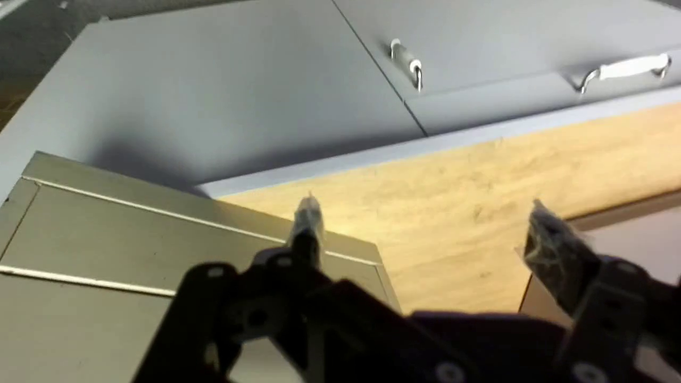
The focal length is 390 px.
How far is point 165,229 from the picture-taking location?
1.178 ft

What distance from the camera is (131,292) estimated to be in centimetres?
30.2

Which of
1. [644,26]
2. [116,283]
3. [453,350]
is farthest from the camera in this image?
[644,26]

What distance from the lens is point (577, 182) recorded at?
50.6cm

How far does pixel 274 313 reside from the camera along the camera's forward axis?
0.116 metres

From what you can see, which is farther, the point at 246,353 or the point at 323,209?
the point at 323,209

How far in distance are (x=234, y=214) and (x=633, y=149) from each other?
19.23 inches

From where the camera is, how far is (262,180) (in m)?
0.413

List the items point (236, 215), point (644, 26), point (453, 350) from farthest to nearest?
point (644, 26) > point (236, 215) > point (453, 350)

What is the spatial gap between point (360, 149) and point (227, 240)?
196mm

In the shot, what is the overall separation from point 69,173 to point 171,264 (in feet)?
0.421

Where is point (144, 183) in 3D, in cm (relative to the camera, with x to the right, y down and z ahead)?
(-19.7, -0.8, 38.9)

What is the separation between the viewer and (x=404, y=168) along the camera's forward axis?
42.4 cm

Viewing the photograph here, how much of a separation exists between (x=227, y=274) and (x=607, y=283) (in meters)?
0.103

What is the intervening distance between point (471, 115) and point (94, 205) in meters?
0.430

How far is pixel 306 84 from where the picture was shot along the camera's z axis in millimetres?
586

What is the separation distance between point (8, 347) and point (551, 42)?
2.368ft

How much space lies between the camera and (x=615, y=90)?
0.508 metres

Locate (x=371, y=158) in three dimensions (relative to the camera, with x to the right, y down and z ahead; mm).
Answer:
(30, -35, 415)

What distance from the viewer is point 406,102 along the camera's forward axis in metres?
0.537

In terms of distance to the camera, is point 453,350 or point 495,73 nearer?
point 453,350

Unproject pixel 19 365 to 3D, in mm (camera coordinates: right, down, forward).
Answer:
(-191, 103, 232)
